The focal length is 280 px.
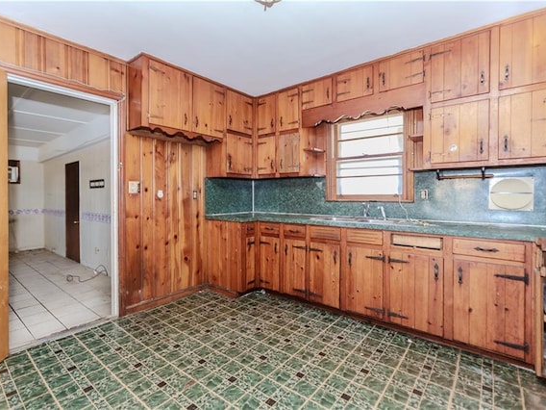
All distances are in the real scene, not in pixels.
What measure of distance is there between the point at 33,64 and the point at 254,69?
2.06 metres

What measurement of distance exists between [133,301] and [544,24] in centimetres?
447

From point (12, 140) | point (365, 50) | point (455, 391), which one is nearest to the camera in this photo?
point (455, 391)

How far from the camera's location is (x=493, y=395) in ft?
6.15

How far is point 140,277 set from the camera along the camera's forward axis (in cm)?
314

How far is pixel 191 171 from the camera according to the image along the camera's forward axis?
3.75 metres

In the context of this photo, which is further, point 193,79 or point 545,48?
point 193,79

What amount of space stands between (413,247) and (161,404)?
2.30 m

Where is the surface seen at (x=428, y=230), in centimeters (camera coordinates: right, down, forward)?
(133, 22, 248)

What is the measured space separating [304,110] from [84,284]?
3.96 meters

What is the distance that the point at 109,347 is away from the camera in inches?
92.0

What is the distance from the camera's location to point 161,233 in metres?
3.38

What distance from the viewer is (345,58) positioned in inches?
118

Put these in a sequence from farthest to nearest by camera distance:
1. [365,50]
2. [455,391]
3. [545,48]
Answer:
[365,50], [545,48], [455,391]

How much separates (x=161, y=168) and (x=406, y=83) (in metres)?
2.84

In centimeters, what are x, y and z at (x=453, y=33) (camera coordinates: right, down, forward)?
(160, -153, 258)

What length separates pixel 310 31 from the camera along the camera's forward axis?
2.50 meters

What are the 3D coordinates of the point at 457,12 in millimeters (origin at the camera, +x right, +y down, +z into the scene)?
(1437, -1510, 2277)

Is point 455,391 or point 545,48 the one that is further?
point 545,48

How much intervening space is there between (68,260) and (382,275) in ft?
19.5

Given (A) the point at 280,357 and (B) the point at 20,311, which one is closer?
(A) the point at 280,357

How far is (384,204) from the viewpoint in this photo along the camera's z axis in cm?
334

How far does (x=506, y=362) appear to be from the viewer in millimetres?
2225
